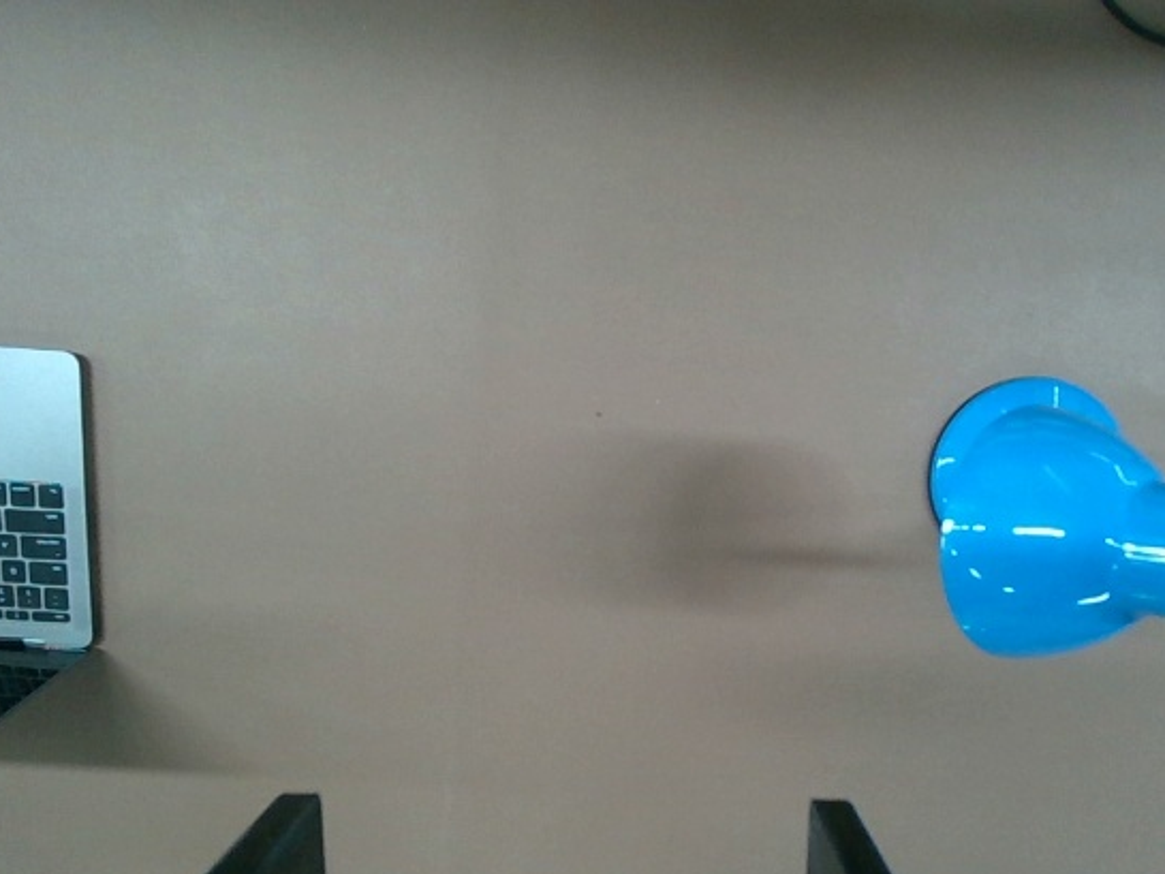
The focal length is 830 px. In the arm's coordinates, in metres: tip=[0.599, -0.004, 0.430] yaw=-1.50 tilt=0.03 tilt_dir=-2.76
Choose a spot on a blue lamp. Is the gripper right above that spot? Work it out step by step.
Blue lamp: pixel (1072, 543)
Going straight down, the gripper lands at: (601, 514)
Offset right in the image ≈ 0.199 m
Offset up in the image ≈ 0.021 m (as if seen from straight overhead; perspective puts the point's pixel below the landing spot)
Image right, in the arm's axes = (cos(yaw), sin(yaw)) = (cos(-1.50), sin(-1.50)) = (0.071, -0.997)
Image up, in the arm's axes = (-sin(yaw), cos(yaw)) = (0.997, 0.071)
Move = offset right × image right + offset up × image up = 0.199 × (0.071, -0.997) + 0.021 × (0.997, 0.071) = (0.035, -0.197) m
Goal = tip + move = (0.599, -0.004) + (0.035, -0.197) = (0.634, -0.201) m
Length of the move = √(0.035² + (-0.197)²) = 0.200 m
Lined up (within 0.02 m)? 0.200 ≥ 0.02, so no
